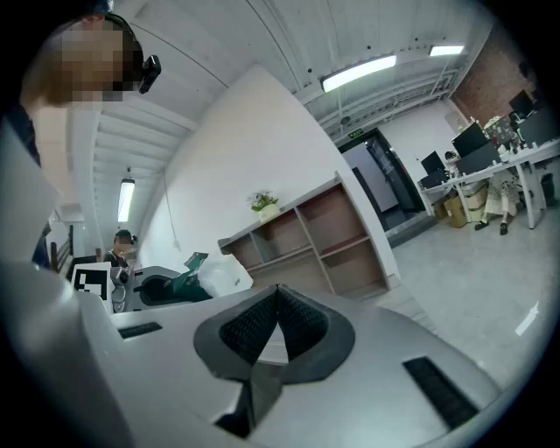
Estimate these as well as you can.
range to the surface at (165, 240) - 1.597 meters
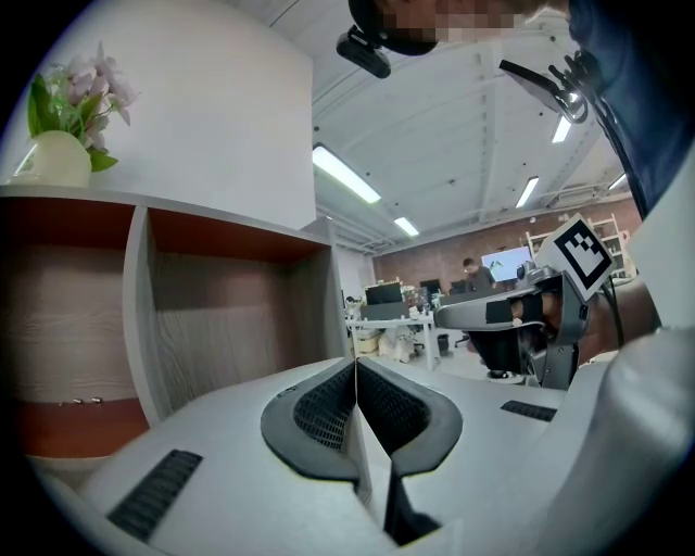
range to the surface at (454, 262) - 3.736 meters
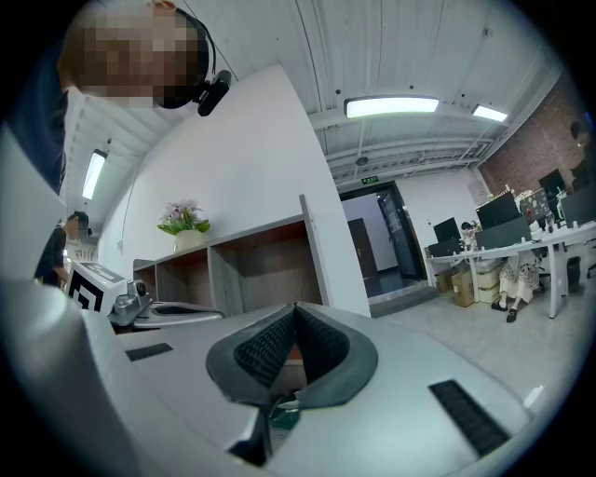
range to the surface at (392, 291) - 2.490 meters
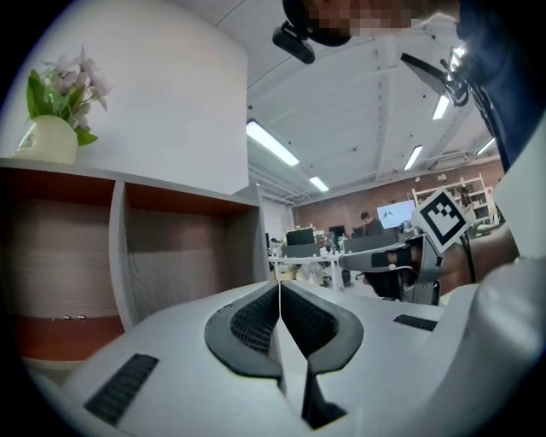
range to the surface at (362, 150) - 2.358 meters
